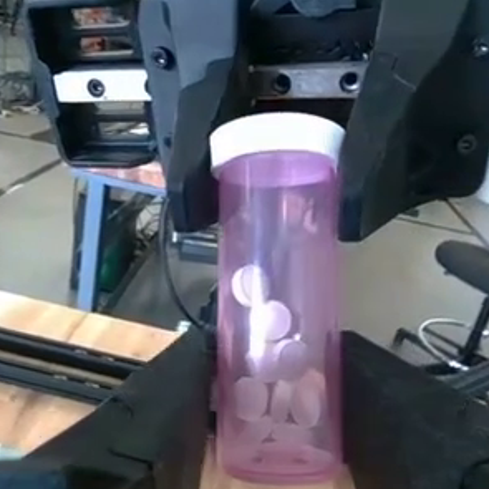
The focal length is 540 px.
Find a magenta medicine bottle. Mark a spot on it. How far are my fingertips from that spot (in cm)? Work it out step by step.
Where the fingertips would meet: at (280, 356), depth ~ 11.0 cm
Magenta medicine bottle: at (277, 150), depth ~ 9.8 cm
Ahead = object depth - fingertip depth = 9.8 - 11.0 = -1.2 cm
Right of the fingertips ~ -0.2 cm
Down from the fingertips ~ -4.0 cm
Distance = sqrt(ahead**2 + right**2 + down**2) = sqrt((-1.2)**2 + (-0.2)**2 + (-4.0)**2) = 4.2 cm
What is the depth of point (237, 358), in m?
0.096
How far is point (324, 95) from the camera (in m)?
0.158
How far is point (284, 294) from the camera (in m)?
0.096
